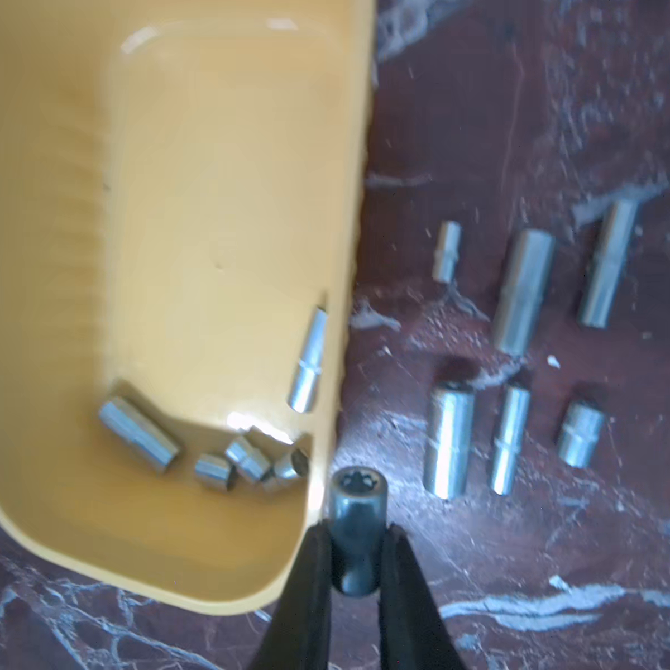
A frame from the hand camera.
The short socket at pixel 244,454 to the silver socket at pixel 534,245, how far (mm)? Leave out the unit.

165

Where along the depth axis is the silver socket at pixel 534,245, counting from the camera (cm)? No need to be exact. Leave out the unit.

15

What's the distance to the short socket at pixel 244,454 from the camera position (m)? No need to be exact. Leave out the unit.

0.19

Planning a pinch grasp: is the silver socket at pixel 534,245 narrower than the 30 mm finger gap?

yes

